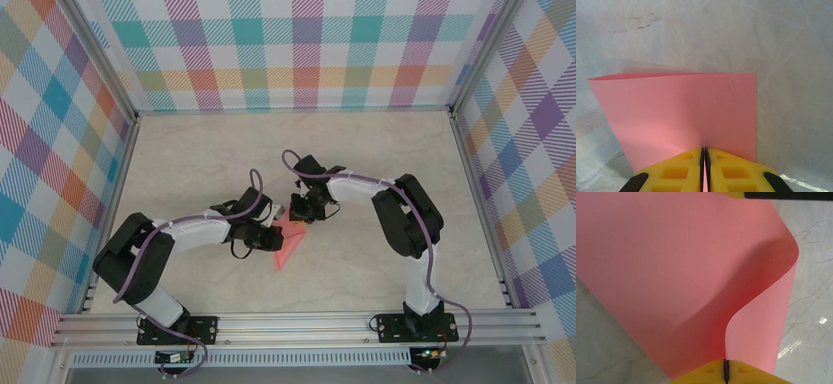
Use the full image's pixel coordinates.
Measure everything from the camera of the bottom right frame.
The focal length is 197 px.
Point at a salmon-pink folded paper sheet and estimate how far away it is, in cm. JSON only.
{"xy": [694, 277], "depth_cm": 8.8}
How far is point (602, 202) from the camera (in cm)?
6.7
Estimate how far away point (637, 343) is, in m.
0.087
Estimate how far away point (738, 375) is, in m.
0.074
